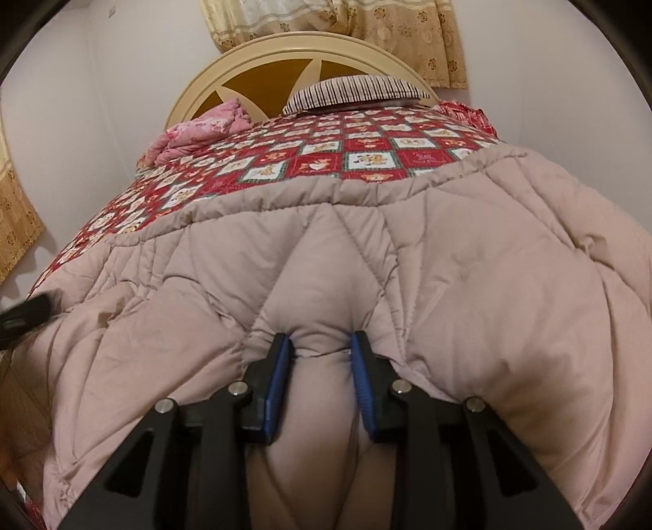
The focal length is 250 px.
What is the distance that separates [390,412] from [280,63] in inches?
60.62

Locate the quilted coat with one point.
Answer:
[489,285]

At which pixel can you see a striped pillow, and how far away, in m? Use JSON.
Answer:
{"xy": [351, 92], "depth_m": 0.837}

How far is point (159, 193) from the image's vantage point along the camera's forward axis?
0.52 meters

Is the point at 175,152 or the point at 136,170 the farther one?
the point at 136,170

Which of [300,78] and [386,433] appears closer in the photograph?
[386,433]

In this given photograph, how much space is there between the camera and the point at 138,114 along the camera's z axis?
45.83 inches

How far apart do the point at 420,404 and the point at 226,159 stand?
687mm

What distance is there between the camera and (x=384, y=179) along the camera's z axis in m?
0.29

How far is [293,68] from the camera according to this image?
39.61 inches

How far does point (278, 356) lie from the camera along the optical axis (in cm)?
9.3

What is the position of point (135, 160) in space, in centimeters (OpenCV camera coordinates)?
(-145.6, -93.1, 142.2)

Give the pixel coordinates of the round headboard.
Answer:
(285,53)

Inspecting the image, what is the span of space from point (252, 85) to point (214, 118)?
361mm

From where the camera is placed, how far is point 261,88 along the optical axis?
43.41 inches

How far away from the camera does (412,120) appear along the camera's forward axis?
0.59 meters

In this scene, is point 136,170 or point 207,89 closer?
point 207,89

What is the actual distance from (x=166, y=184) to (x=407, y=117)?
744 millimetres

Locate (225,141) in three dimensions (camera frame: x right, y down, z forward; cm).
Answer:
(-40.3, -58.6, 90.9)

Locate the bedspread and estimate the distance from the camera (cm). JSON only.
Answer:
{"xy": [326, 151], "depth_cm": 42.7}

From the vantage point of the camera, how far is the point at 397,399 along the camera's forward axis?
0.07 m
